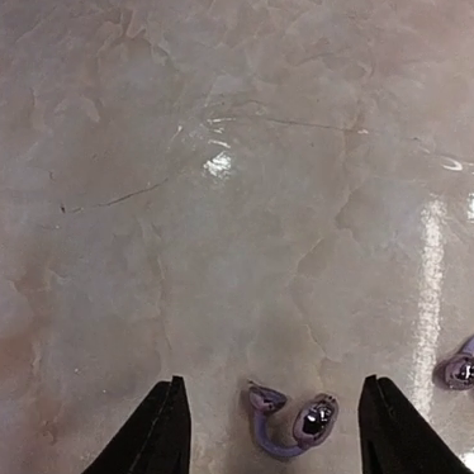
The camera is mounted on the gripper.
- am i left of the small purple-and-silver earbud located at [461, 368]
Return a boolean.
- true
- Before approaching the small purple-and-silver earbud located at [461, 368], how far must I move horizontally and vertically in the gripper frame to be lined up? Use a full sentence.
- To center the small purple-and-silver earbud located at [461, 368] on the tool axis, the gripper moves 6.4 cm right and 2.9 cm down.
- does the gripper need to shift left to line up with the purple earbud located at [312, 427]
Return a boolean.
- false
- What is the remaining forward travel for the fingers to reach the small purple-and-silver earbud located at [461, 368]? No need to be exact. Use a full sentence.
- Projected onto the approach axis, the distance from the fingertips to the small purple-and-silver earbud located at [461, 368] comes to 1 inch.
